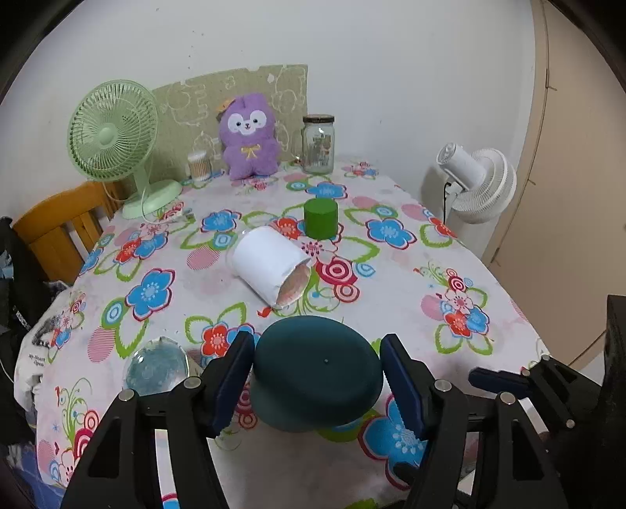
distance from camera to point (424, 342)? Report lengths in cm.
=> Estimated at 22.8 cm.
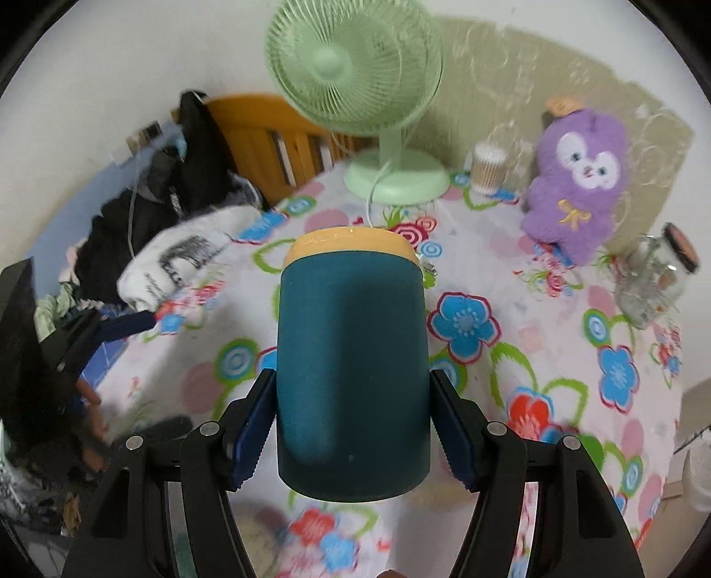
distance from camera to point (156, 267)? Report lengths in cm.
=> Estimated at 44.9 cm.
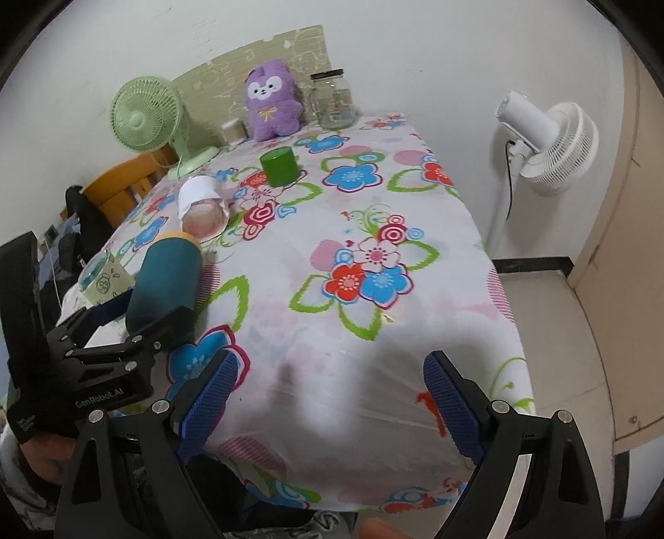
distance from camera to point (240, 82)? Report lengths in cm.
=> Estimated at 50.8 cm.
